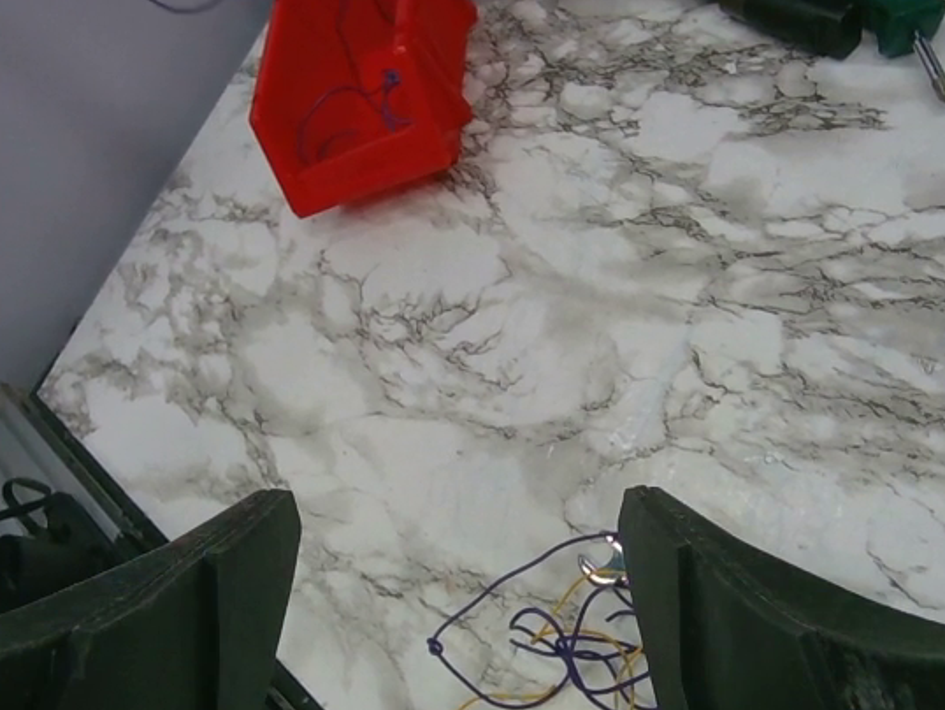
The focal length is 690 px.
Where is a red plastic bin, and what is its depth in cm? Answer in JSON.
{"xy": [360, 111], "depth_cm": 49.7}
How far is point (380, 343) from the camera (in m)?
0.420
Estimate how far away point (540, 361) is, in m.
0.360
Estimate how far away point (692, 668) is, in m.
0.103
